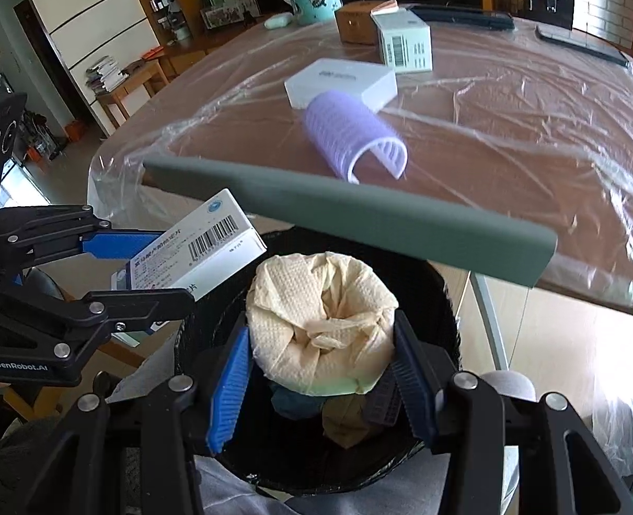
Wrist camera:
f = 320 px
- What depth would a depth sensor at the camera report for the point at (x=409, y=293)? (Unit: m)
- About 0.262 m.
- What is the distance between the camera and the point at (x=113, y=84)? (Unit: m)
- About 1.797 m.
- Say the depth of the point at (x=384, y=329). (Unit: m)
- About 0.104 m.
